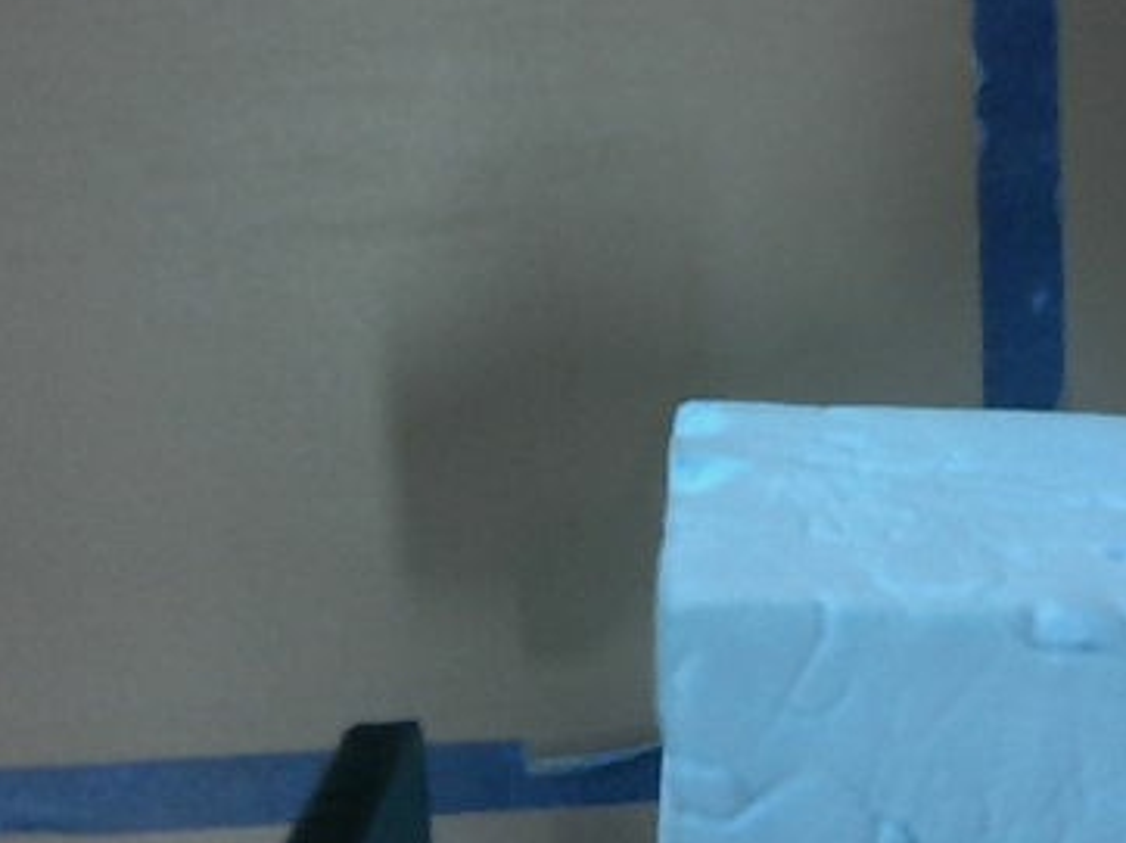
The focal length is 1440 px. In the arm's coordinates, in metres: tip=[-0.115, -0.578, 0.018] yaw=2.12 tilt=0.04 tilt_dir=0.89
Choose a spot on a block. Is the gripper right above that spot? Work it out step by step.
Block: at (1003, 692)
Spot straight below the gripper: (854, 746)
Error right in the image ≈ 0.010 m
Error up in the image ≈ 0.024 m
Image right, in the arm's axes = (cos(yaw), sin(yaw)) = (cos(2.12), sin(2.12)) = (-0.522, 0.853)
Image up, in the arm's axes = (-sin(yaw), cos(yaw)) = (-0.853, -0.522)
Move = error right × image right + error up × image up = 0.010 × (-0.522, 0.853) + 0.024 × (-0.853, -0.522) = (-0.026, -0.004) m
Goal = tip + move = (-0.115, -0.578) + (-0.026, -0.004) = (-0.141, -0.582) m
Length of the move = √((-0.026)² + (-0.004)²) = 0.026 m
Lined up (within 0.02 m)? 0.026 ≥ 0.02, so no
